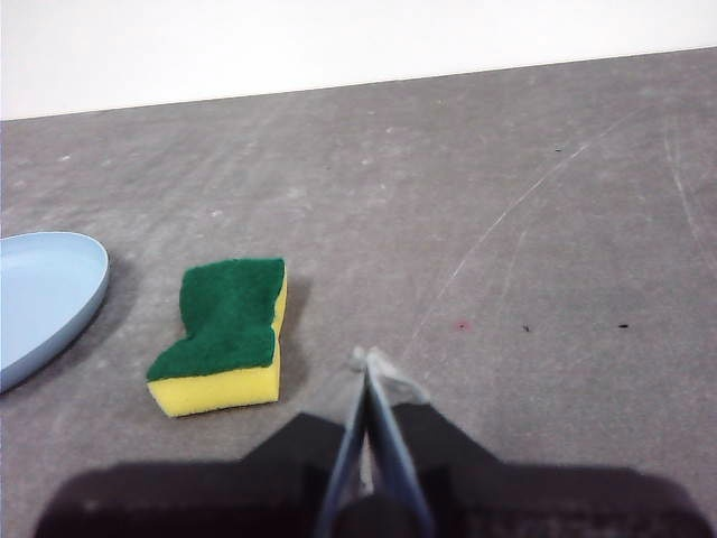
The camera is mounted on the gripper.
Query: Are my finger tips less than 6.9 inches off from the round light-blue plastic plate located at (53, 271)? Return a boolean.
Result: false
Query: What move in the plane normal to the approach direction makes the tool tip face the sponge located at (220, 367) head-on?
Result: left: 2.9 inches; down: 2.6 inches
Query: How much reach is still needed along the approach axis to get level with the sponge located at (220, 367)?
Result: 4.1 inches
